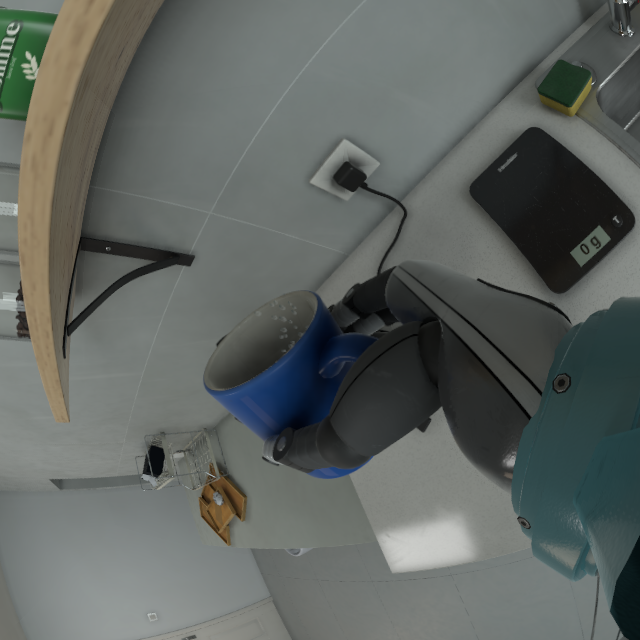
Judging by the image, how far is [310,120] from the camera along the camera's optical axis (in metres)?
0.330

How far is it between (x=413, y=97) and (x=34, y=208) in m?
0.448

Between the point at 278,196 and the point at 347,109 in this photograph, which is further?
the point at 278,196

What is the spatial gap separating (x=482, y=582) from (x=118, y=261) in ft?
6.257

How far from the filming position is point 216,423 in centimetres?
124.2

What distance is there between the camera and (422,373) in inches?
3.12

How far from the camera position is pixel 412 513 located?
0.443 m

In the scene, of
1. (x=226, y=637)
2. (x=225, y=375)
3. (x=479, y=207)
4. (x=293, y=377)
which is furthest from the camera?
(x=226, y=637)

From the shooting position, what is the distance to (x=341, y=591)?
5.239 feet

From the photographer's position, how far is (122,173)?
0.940ft

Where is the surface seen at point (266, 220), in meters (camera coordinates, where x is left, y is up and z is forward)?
(0.083, 0.155, 0.451)

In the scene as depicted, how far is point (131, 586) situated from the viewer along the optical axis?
1551 millimetres

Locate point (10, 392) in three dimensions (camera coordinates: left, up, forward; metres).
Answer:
(0.829, -0.194, 0.491)

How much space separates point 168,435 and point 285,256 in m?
1.087

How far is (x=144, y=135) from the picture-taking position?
262mm

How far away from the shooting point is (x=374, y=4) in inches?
8.12

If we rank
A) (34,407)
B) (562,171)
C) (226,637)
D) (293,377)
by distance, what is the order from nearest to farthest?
(293,377) < (562,171) < (34,407) < (226,637)

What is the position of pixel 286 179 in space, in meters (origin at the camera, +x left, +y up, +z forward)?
(0.048, 0.200, 0.400)

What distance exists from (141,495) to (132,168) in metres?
3.047

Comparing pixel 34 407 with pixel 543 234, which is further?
pixel 34 407

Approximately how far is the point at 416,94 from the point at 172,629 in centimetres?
360.9

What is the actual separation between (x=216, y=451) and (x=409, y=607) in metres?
1.552

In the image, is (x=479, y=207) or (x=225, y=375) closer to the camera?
(x=225, y=375)
